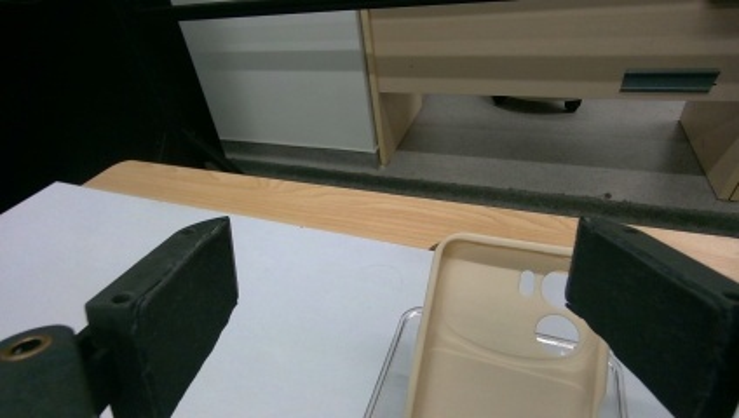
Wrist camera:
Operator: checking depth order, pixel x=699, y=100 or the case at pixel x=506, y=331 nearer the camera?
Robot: case at pixel x=506, y=331
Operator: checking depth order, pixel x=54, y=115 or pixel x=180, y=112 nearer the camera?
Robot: pixel x=54, y=115
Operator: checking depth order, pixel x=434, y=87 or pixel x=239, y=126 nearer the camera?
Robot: pixel x=434, y=87
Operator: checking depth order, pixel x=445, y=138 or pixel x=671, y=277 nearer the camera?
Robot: pixel x=671, y=277
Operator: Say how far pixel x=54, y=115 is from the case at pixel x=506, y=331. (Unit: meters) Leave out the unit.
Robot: 1.46
